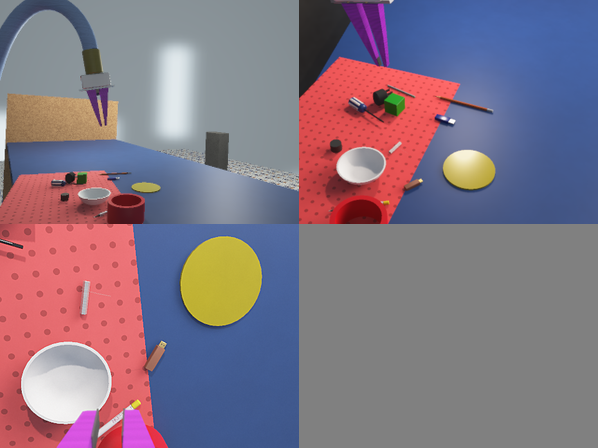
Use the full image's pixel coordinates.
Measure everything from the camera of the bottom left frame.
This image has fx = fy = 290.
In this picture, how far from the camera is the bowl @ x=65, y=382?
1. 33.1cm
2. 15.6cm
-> 1.
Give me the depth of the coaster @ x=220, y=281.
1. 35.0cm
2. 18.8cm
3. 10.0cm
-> 1.
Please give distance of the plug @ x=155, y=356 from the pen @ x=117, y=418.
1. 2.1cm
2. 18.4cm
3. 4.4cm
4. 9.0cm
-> 4.
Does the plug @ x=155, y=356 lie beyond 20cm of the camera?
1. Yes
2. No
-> 1.
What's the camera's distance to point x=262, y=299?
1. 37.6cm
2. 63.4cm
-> 1.
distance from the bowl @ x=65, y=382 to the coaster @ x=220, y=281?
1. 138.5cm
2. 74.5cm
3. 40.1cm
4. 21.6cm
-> 4.
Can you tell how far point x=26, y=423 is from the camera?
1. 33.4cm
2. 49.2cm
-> 1.
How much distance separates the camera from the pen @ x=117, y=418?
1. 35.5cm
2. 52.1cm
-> 1.
